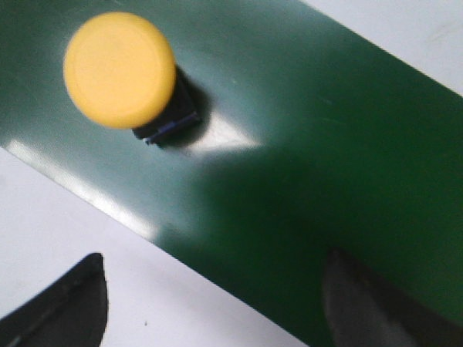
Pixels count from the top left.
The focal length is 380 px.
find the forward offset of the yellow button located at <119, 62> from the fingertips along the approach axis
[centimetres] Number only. 3.7
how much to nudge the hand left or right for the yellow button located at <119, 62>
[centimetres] left 3.5
